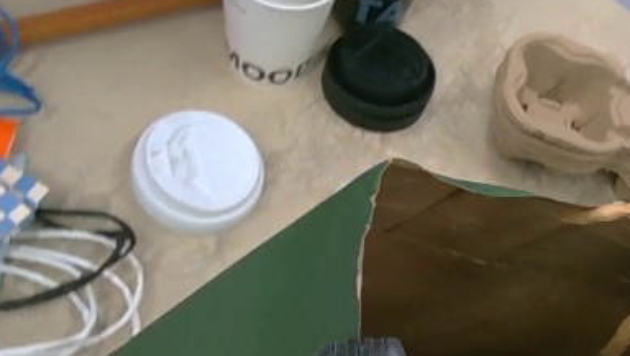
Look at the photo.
Identify the one closer to the camera: point 140,296 or point 228,33.
Answer: Point 140,296
Compared with point 18,105, is point 278,333 farther from the camera? Write 1 for yes and 0 for no.
Answer: 0
Can you measure point 50,148 to point 228,33?
Answer: Roughly 6 in
What's the spatial distance between point 141,166 and point 263,120?
Answer: Roughly 4 in
At what distance from the camera does point 50,148 appear?
Answer: Roughly 20 in
